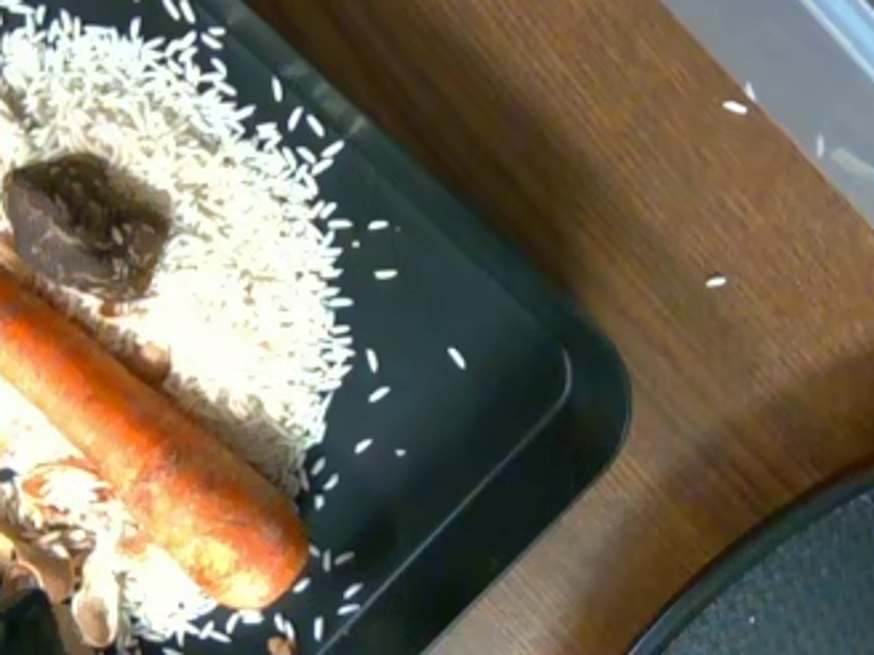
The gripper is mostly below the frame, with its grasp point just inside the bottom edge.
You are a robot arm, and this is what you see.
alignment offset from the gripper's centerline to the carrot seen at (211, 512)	left by 71 mm / down by 68 mm
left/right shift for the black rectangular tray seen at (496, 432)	right by 2 mm
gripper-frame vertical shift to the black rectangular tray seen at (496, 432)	down by 67 mm
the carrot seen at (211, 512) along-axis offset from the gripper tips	107 mm
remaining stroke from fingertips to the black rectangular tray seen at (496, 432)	143 mm
